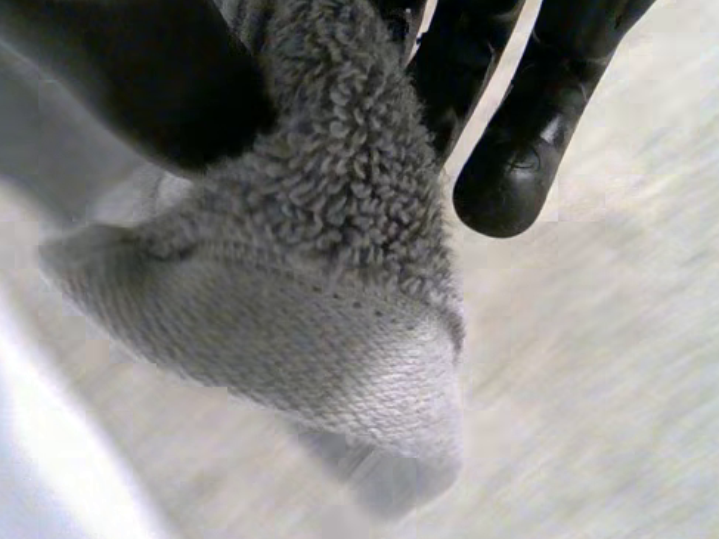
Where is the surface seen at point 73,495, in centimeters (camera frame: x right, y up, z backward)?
(-27.2, -21.5, -54.1)

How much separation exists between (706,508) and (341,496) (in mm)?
337

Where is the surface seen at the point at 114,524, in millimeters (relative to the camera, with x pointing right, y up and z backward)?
(-239, -249, -560)

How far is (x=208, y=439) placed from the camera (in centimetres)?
63.3

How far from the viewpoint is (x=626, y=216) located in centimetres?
59.5

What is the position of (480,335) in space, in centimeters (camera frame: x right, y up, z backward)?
(12.1, -6.7, -60.3)

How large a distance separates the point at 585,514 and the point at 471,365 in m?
0.17

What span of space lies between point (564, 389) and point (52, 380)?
0.55 m

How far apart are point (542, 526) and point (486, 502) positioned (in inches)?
2.14

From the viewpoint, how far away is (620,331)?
23.03 inches

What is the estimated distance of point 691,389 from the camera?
0.57m

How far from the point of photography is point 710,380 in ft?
1.87

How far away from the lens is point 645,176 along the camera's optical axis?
0.59 m

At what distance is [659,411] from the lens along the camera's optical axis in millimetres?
573

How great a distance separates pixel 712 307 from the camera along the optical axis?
1.889 ft

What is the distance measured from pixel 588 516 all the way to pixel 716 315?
225 mm

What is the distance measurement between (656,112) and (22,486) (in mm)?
697

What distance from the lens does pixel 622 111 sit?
1.981 ft
